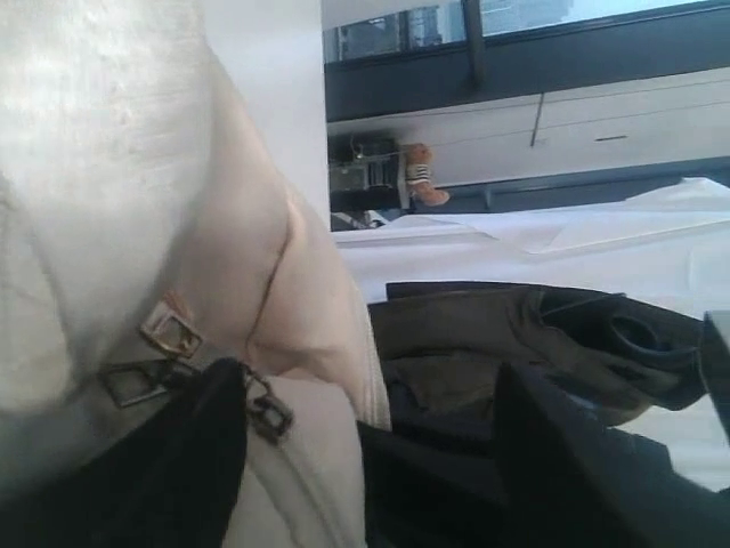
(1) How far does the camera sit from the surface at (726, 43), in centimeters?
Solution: 207.8
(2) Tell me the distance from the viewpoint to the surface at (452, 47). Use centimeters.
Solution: 208.5
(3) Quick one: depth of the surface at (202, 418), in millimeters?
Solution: 92
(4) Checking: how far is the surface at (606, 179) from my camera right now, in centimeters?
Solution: 286.6
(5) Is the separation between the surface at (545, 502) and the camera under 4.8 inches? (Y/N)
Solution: Y
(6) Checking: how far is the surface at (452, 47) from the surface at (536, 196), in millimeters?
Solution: 1091
